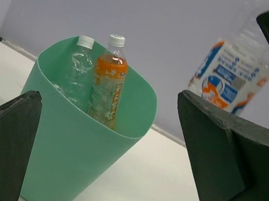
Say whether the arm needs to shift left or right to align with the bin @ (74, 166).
Left!
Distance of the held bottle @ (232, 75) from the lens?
Depth: 26.4 cm.
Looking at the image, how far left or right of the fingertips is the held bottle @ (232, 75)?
Just about 12.8 cm to the right.
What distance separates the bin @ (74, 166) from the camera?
It's 37.0 cm away.
